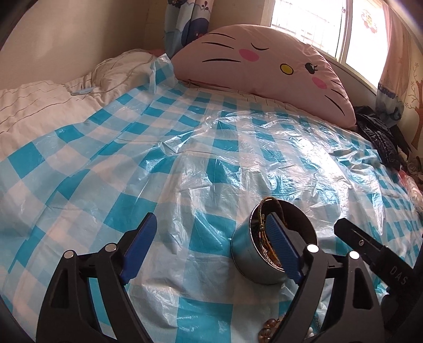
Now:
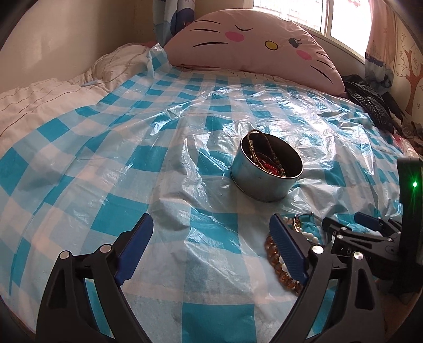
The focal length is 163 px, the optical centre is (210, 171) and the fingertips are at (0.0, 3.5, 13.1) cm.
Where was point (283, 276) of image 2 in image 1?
out of view
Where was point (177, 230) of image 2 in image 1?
[162, 327]
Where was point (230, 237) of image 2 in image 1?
[221, 331]
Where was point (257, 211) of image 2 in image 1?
[256, 299]
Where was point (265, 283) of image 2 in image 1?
out of view
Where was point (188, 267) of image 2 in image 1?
out of view
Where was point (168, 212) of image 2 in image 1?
[151, 305]
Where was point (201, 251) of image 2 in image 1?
out of view
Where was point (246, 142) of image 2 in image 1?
[256, 216]
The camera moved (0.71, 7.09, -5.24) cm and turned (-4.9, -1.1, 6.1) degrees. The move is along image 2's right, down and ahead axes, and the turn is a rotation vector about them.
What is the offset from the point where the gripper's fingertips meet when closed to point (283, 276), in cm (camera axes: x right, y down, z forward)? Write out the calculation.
Same point in image 1: out of view, so can't triangulate
Estimated depth ~ 12.4 cm
Right of the camera ~ 7.2 cm
Down from the camera ~ 10.3 cm
Offset = (right, down, depth) - fingertips = (7.2, 10.3, 12.4) - (0.0, 3.5, 13.1) = (7.2, 6.8, -0.7) cm
Would the fingertips close on that exact spot? no
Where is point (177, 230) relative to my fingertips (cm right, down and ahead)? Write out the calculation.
Same point in image 1: (162, 327)
Lens distortion: too large to triangulate
Estimated depth ~ 15.0 cm
Right of the camera ~ -3.2 cm
Down from the camera ~ 5.7 cm
Offset = (right, down, depth) - fingertips = (-3.2, 5.7, 15.0) - (0.0, 3.5, 13.1) = (-3.2, 2.2, 1.9) cm
Would the fingertips close on that exact spot? no
